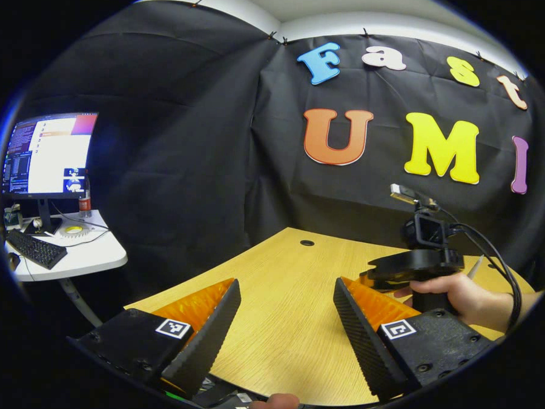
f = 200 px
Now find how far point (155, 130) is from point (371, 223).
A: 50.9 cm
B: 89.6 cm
B

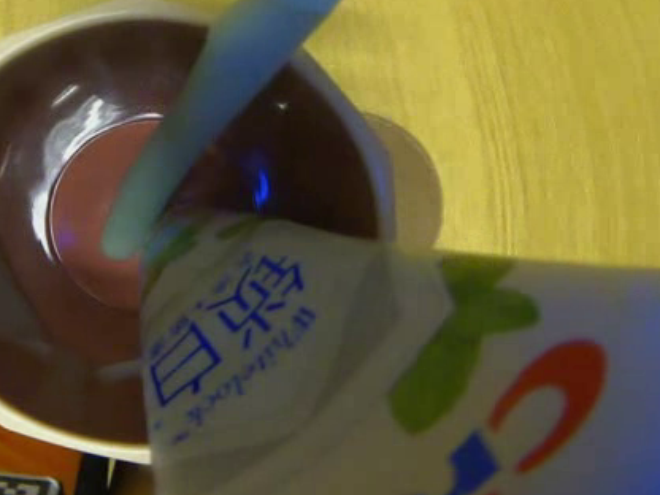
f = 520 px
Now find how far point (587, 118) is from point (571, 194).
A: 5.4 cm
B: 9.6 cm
A

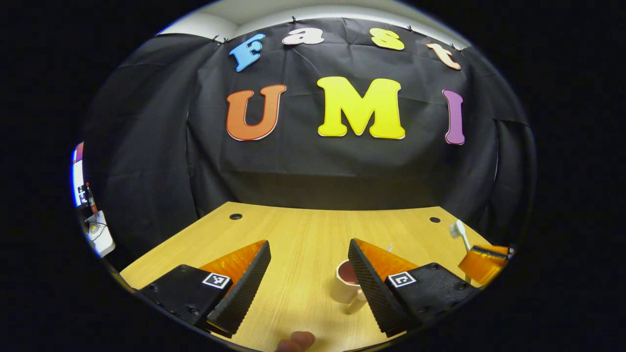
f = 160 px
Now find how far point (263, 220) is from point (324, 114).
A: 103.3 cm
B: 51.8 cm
B

